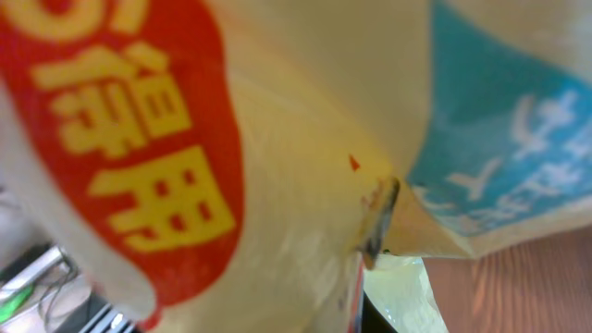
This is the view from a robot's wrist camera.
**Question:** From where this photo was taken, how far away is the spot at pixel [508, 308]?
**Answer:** 39.1 cm, roughly.

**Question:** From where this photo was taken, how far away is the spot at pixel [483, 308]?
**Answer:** 39.3 cm, roughly.

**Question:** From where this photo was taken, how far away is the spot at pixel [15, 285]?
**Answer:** 44.4 cm, roughly.

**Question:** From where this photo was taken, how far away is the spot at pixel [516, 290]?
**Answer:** 40.9 cm, roughly.

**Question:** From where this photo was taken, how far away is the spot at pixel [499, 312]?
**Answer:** 38.8 cm, roughly.

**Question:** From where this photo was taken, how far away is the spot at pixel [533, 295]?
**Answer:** 40.4 cm, roughly.

